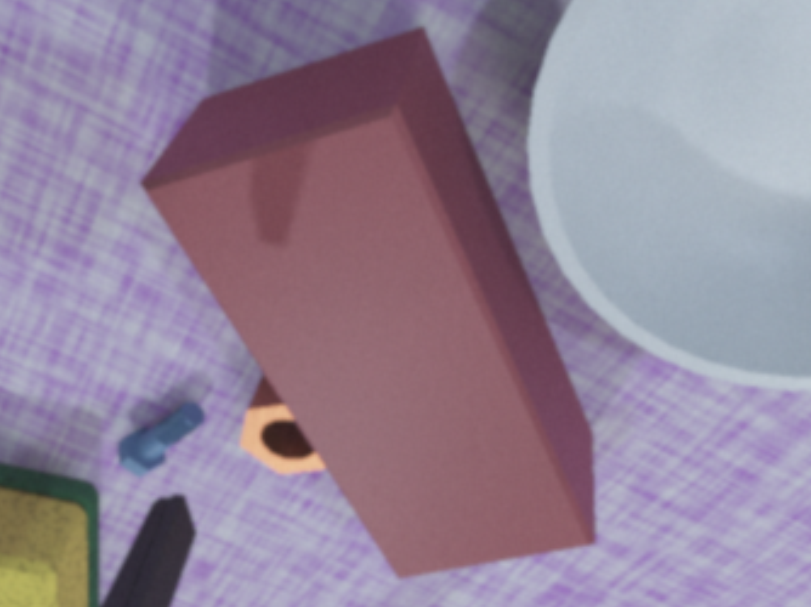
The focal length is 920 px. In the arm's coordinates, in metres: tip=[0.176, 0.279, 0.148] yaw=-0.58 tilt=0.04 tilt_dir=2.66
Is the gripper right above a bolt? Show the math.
Bolt: at (156, 438)
Going straight down, the gripper lands at: (540, 274)
Error right in the picture ~ -0.083 m
Error up in the picture ~ -0.040 m
Picture right, in the arm's axes = (cos(yaw), sin(yaw)) = (cos(-0.58), sin(-0.58)) = (0.836, -0.548)
Picture up, in the arm's axes = (-sin(yaw), cos(yaw)) = (0.548, 0.836)
Move = error right * picture right + error up * picture up = -0.083 * (0.836, -0.548) + (-0.040) * (0.548, 0.836) = (-0.091, 0.012) m
Goal = tip + move = (0.176, 0.279) + (-0.091, 0.012) = (0.085, 0.291) m
Distance to move = sqrt((-0.091)**2 + 0.012**2) = 0.092 m
Lined up (within 0.02 m)? 0.092 >= 0.02, so no
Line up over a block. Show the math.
Block: at (387, 304)
Going straight down, the gripper lands at: (540, 274)
Error right in the picture ~ -0.023 m
Error up in the picture ~ 0.017 m (as if seen from straight overhead; perspective puts the point's pixel below the landing spot)
Picture right, in the arm's axes = (cos(yaw), sin(yaw)) = (cos(-0.58), sin(-0.58)) = (0.836, -0.548)
Picture up, in the arm's axes = (-sin(yaw), cos(yaw)) = (0.548, 0.836)
Move = error right * picture right + error up * picture up = -0.023 * (0.836, -0.548) + 0.017 * (0.548, 0.836) = (-0.010, 0.027) m
Goal = tip + move = (0.176, 0.279) + (-0.010, 0.027) = (0.166, 0.306) m
Distance to move = sqrt((-0.010)**2 + 0.027**2) = 0.029 m
Lined up already (within 0.02 m)? 0.029 >= 0.02, so no
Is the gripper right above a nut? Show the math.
Nut: at (275, 435)
Going straight down, the gripper lands at: (540, 274)
Error right in the picture ~ -0.057 m
Error up in the picture ~ -0.040 m
Picture right, in the arm's axes = (cos(yaw), sin(yaw)) = (cos(-0.58), sin(-0.58)) = (0.836, -0.548)
Picture up, in the arm's axes = (-sin(yaw), cos(yaw)) = (0.548, 0.836)
Move = error right * picture right + error up * picture up = -0.057 * (0.836, -0.548) + (-0.040) * (0.548, 0.836) = (-0.070, -0.002) m
Goal = tip + move = (0.176, 0.279) + (-0.070, -0.002) = (0.106, 0.277) m
Distance to move = sqrt((-0.070)**2 + (-0.002)**2) = 0.070 m
Lined up (within 0.02 m)? 0.070 >= 0.02, so no
